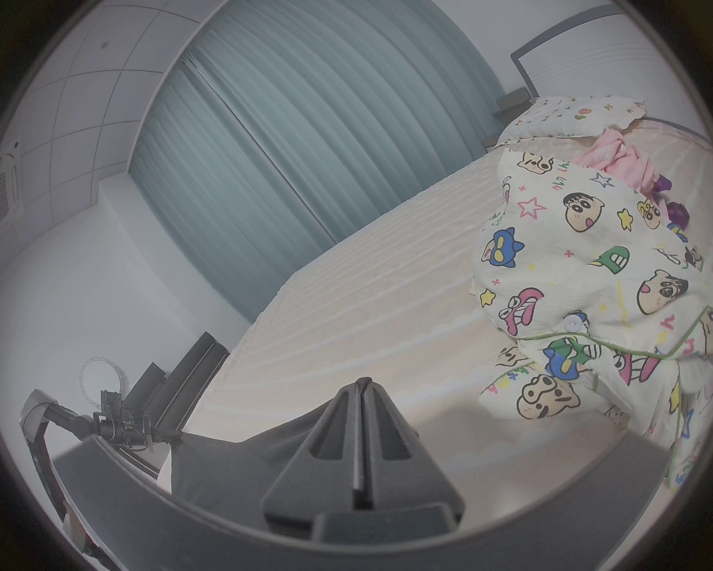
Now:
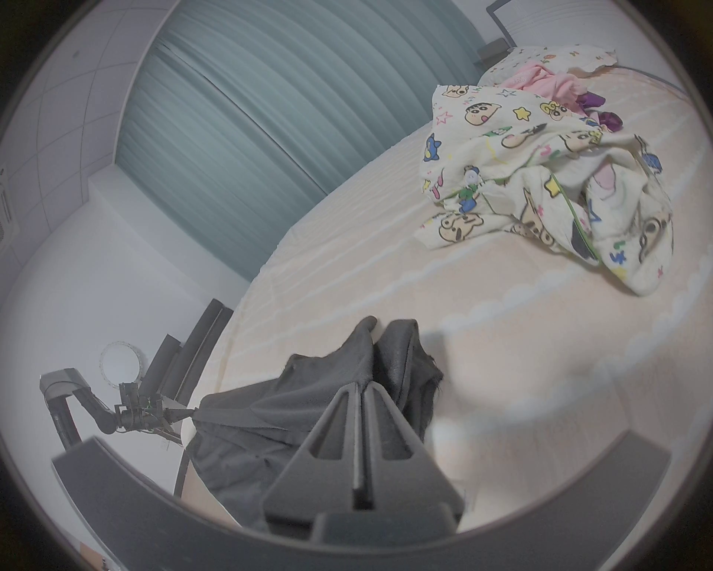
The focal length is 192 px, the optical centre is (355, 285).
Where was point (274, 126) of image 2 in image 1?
[288, 166]
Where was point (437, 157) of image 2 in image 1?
[512, 264]
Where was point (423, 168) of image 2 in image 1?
[486, 273]
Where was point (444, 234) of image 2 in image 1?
[523, 410]
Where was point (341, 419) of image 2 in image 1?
on the gripper
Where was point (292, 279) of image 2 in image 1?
[288, 363]
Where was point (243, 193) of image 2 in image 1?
[249, 229]
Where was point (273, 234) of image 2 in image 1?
[276, 275]
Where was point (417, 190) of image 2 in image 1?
[462, 289]
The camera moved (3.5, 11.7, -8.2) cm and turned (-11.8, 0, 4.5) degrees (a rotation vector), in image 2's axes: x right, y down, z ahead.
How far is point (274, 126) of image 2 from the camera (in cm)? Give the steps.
Match in image 1: (288, 166)
Lens distortion: too large to triangulate
Depth: about 114.2 cm
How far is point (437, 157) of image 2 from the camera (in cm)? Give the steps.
Match in image 1: (512, 264)
Lens distortion: too large to triangulate
Depth: about 22.8 cm
